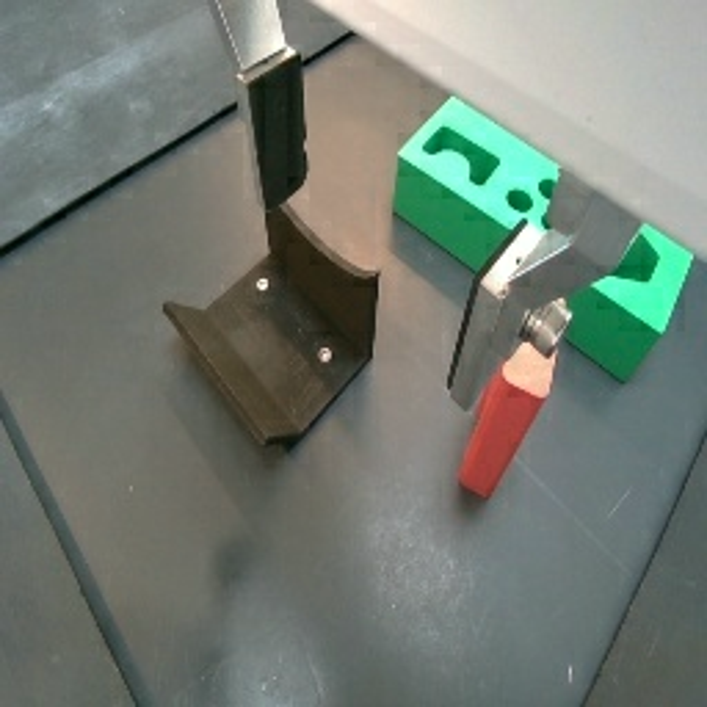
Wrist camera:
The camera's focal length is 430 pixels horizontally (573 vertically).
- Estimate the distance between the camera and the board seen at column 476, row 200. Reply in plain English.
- Maybe 35.3 centimeters.
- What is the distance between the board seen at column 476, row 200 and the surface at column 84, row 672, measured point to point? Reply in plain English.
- Estimated: 35.6 centimeters.
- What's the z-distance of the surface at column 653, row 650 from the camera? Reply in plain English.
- 23.6 centimeters or so.
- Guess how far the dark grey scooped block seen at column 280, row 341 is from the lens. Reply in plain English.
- Around 34.2 centimeters.
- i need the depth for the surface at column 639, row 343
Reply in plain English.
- Somewhere near 31.2 centimeters.
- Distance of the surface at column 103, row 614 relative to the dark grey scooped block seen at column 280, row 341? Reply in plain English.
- ~17.9 centimeters
